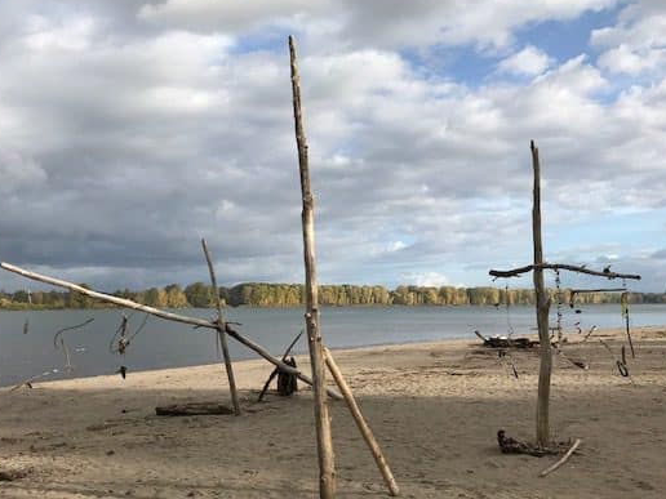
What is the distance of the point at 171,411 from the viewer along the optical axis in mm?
14439

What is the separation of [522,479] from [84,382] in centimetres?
2096

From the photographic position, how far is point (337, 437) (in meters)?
11.2

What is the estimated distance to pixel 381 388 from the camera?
1836 centimetres

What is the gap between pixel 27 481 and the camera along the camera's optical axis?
8.79 meters

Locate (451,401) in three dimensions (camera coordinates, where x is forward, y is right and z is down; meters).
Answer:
(15.34, 2.72, 3.52)

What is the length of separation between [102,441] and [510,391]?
33.1 feet

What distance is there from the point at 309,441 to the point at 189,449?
1998mm

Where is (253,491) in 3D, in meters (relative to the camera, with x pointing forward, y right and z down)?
(8.03, -0.97, 2.97)

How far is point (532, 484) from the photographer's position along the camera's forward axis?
8.17 metres

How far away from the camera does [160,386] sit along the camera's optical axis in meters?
22.5

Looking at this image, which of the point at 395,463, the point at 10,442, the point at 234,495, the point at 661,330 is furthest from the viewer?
the point at 661,330

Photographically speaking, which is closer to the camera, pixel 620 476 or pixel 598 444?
pixel 620 476

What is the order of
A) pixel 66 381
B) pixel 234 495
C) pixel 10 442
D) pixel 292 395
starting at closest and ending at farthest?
1. pixel 234 495
2. pixel 10 442
3. pixel 292 395
4. pixel 66 381

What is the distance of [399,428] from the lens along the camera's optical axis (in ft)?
40.0

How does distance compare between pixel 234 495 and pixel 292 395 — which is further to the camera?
pixel 292 395

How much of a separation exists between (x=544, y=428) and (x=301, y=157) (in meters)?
5.67

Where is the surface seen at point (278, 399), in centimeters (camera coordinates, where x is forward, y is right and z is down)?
(1670, -140, 380)

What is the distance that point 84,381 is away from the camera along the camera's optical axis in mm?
26163

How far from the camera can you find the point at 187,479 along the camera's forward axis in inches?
343

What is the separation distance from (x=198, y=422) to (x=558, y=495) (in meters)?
7.98

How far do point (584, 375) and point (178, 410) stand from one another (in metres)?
12.4
